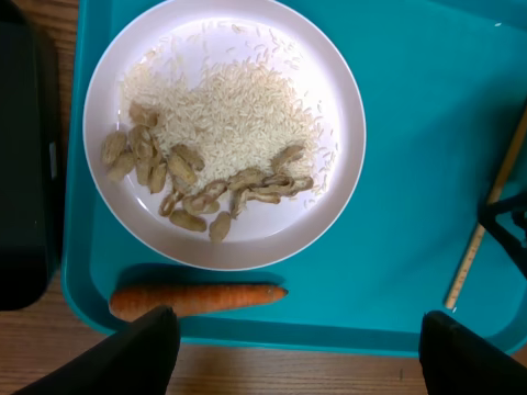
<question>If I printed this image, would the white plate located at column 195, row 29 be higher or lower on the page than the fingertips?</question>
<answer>Higher</answer>
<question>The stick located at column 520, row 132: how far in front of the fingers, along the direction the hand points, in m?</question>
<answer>Approx. 0.220 m</answer>
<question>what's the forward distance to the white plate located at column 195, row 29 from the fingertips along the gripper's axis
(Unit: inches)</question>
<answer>Approx. 7.4 in</answer>
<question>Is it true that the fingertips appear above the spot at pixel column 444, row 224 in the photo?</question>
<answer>No</answer>
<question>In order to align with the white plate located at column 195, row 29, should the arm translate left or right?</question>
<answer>Left</answer>
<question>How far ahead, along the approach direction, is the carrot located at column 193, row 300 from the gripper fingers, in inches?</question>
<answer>Approx. 5.3 in</answer>
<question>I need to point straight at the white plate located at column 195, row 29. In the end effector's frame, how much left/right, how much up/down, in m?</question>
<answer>Left by 0.069 m, up by 0.070 m</answer>
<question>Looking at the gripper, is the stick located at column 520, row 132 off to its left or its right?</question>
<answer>Right</answer>
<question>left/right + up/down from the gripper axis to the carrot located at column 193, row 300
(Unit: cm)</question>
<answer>Left by 7.9 cm, down by 11.3 cm</answer>
